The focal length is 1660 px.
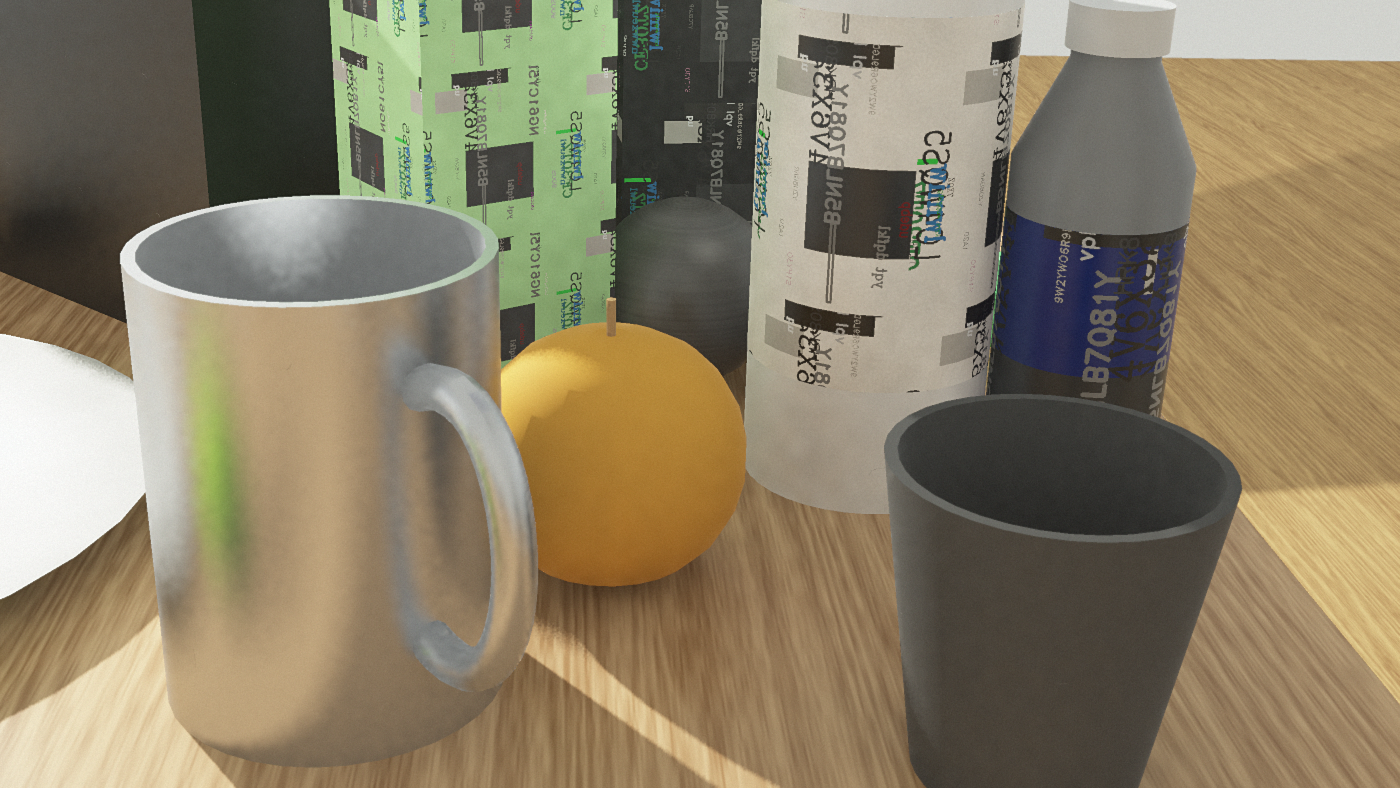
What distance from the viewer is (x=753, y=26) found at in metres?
0.626

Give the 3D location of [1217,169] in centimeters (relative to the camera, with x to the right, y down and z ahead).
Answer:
(121.9, -52.9, 392.3)

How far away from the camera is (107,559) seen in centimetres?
46.8

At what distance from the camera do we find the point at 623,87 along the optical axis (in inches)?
24.64

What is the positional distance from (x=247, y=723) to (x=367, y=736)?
2.7 cm

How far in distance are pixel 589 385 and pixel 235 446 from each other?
0.105 m

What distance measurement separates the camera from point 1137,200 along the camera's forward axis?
0.472 meters

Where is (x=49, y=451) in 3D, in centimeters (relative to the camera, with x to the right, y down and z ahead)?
(-19.9, 1.8, 50.9)

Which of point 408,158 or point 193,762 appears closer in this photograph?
point 193,762

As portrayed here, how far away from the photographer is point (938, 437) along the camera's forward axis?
38.7 centimetres

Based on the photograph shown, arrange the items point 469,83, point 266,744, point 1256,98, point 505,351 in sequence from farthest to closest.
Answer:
point 1256,98, point 505,351, point 469,83, point 266,744

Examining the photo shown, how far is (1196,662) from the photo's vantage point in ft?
1.423

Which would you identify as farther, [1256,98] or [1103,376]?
[1256,98]

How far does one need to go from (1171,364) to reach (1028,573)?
98.35 inches

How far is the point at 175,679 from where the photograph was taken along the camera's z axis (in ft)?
1.279

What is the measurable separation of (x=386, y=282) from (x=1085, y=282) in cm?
20.1

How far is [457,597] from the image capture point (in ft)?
1.255

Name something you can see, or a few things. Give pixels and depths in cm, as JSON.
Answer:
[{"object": "ball", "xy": [687, 275], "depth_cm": 56.0}, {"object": "mug", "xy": [328, 474], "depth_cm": 35.3}]
